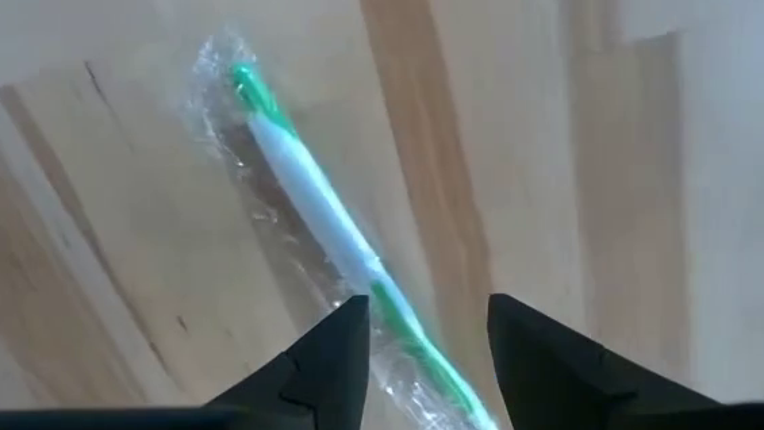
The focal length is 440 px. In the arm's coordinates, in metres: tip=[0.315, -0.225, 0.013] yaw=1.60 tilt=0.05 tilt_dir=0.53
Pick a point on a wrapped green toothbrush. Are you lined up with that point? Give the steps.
Wrapped green toothbrush: at (345, 256)
Going straight down, the gripper lands at: (429, 271)
Offset right in the image: about -0.024 m
Offset up in the image: about 0.006 m
Image right, in the arm's axes = (cos(yaw), sin(yaw)) = (cos(1.60), sin(1.60)) = (-0.029, 1.000)
Image up, in the arm's axes = (-sin(yaw), cos(yaw)) = (-1.000, -0.029)
Move = offset right * image right + offset up * image up = -0.024 * (-0.029, 1.000) + 0.006 * (-1.000, -0.029) = (-0.005, -0.024) m
New position = tip + move = (0.315, -0.225) + (-0.005, -0.024) = (0.310, -0.249) m
Distance to move = sqrt((-0.005)^2 + (-0.024)^2) = 0.025 m
Lined up (within 0.02 m)? 0.025 >= 0.02, so no
